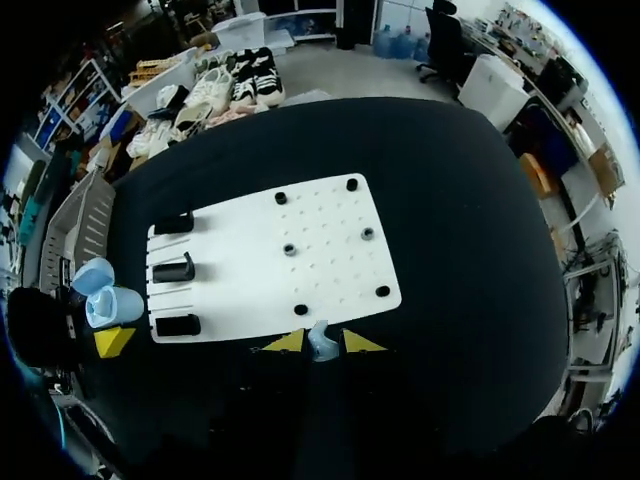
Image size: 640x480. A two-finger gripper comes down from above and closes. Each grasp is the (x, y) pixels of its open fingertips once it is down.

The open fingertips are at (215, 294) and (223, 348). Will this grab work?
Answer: No

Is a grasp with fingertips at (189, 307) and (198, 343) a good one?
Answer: Yes

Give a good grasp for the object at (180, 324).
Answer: [[179, 307], [186, 344]]

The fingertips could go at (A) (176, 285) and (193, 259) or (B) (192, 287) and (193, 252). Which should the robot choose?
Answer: B

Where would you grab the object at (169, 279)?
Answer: [[180, 256], [182, 292]]

